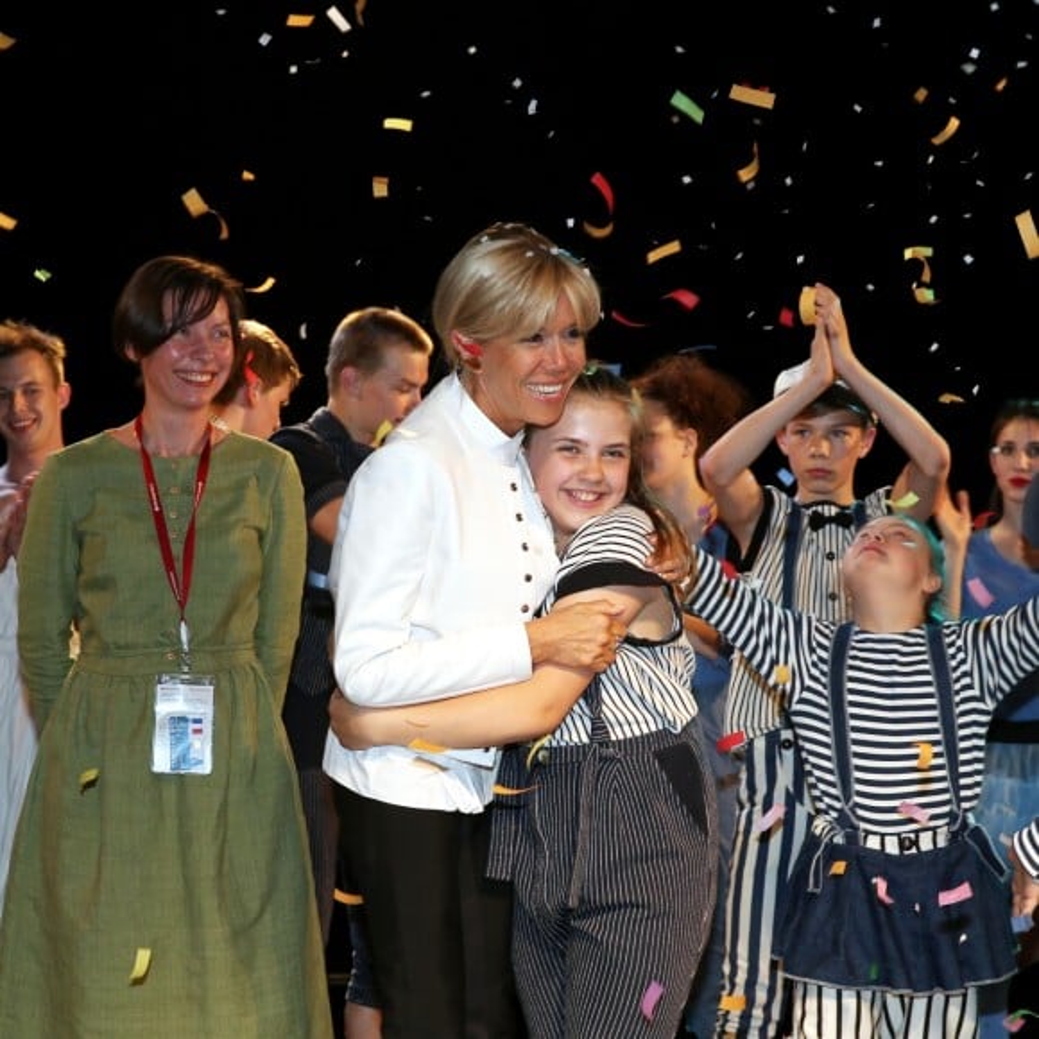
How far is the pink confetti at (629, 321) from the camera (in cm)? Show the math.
Edges: (610, 312), (645, 328)
Physical size ~ 13.9 cm
Apparent size = sqrt((645 - 610)**2 + (328 - 312)**2) = 38 px
Focal length ~ 1760 px
Distance = focal length * physical size / apparent size = 1760 * 13.9 / 38 = 643.8 cm
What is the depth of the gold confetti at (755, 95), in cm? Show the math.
Edges: (729, 90), (775, 101)
Physical size ~ 13.5 cm
Apparent size = sqrt((775 - 729)**2 + (101 - 90)**2) = 47 px
Distance = focal length * physical size / apparent size = 1760 * 13.5 / 47 = 505.5 cm
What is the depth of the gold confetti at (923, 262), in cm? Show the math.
Edges: (923, 245), (923, 284)
Physical size ~ 13.3 cm
Apparent size = 284 - 245 = 39 px
Distance = focal length * physical size / apparent size = 1760 * 13.3 / 39 = 600.2 cm
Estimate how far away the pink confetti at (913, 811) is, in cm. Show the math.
Edges: (899, 806), (928, 820)
Physical size ~ 6.5 cm
Apparent size = sqrt((928 - 899)**2 + (820 - 806)**2) = 32 px
Distance = focal length * physical size / apparent size = 1760 * 6.5 / 32 = 357.5 cm
